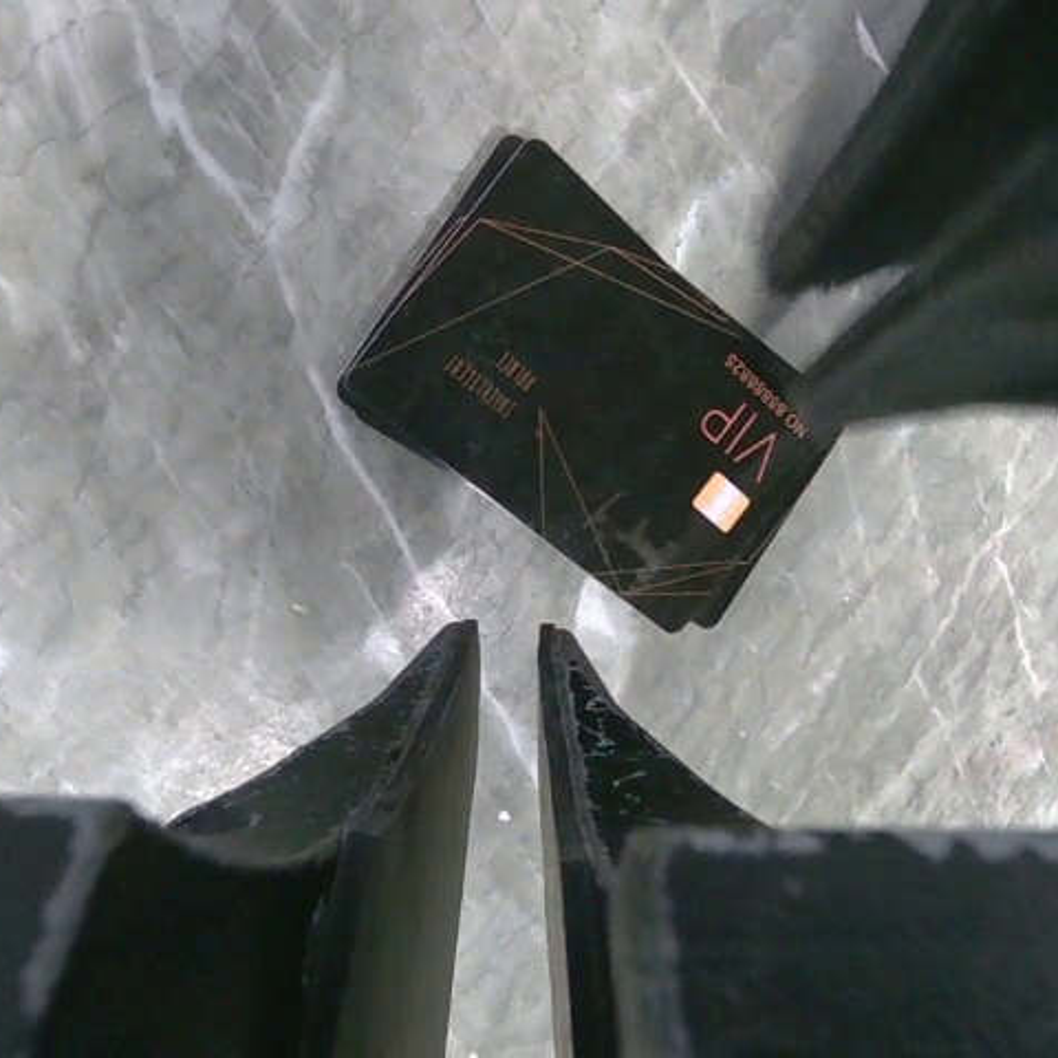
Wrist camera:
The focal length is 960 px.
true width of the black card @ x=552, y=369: 5.4 cm
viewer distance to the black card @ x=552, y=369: 17.4 cm
